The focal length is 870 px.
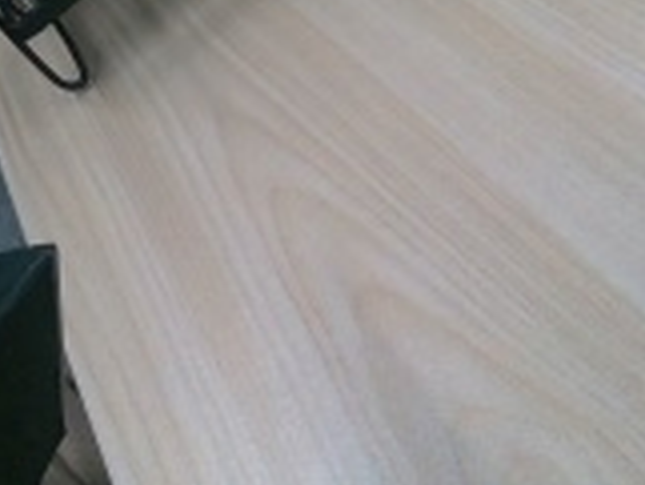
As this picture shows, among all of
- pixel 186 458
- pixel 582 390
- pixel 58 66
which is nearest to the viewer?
pixel 582 390

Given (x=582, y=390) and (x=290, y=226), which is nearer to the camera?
(x=582, y=390)

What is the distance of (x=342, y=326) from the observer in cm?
18.3

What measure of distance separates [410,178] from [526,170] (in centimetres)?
2.7

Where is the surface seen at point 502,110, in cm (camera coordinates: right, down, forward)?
(4.0, -3.0, 19.6)

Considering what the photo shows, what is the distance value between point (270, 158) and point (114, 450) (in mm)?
82

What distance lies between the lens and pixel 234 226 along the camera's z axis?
0.707 feet

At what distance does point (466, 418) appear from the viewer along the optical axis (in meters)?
0.159

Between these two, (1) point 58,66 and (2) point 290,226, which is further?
(1) point 58,66

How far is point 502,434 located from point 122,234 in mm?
123

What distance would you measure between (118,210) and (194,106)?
38 mm

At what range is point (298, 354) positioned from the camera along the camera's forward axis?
0.185 metres

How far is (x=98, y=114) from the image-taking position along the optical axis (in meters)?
0.274

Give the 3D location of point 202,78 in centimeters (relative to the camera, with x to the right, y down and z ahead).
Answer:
(-3.6, -4.9, 25.9)

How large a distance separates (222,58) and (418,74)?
0.231ft

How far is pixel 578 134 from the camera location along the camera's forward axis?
0.598 feet

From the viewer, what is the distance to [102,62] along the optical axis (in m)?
0.292

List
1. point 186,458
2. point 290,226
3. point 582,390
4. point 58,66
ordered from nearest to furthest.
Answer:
point 582,390, point 186,458, point 290,226, point 58,66

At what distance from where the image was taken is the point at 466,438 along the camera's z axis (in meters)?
0.157

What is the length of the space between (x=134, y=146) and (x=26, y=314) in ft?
0.567

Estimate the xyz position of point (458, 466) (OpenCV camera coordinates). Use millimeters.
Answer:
(24, 39, 155)

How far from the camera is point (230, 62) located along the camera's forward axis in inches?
10.09
